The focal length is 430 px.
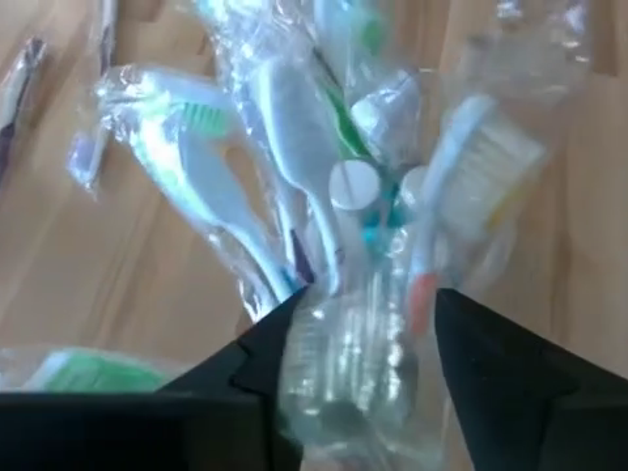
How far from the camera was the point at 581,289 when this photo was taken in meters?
0.25

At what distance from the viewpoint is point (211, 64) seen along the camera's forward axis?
12.82 inches

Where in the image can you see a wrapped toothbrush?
(343, 380)

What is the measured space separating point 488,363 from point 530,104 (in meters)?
0.29

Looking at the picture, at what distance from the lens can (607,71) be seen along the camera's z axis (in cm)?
31.1

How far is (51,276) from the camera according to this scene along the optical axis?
26.7 cm

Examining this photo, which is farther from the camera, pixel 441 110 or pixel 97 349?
pixel 441 110

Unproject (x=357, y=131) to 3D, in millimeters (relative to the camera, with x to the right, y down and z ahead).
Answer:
(15, -34, 139)

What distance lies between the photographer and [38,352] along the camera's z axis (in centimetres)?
24.9

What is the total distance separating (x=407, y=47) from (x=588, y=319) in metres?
0.23

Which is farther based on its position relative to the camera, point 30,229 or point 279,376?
point 30,229

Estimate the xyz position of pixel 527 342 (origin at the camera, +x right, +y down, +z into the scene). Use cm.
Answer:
(3.8, 1.9, 7.3)

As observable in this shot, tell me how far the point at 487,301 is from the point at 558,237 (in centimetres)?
6.6

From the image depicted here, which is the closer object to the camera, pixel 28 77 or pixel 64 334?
pixel 64 334

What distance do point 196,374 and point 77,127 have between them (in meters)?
0.30

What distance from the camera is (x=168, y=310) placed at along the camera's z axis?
25.5cm

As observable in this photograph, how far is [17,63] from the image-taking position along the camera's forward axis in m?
0.33

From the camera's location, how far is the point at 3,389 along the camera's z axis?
24.1cm
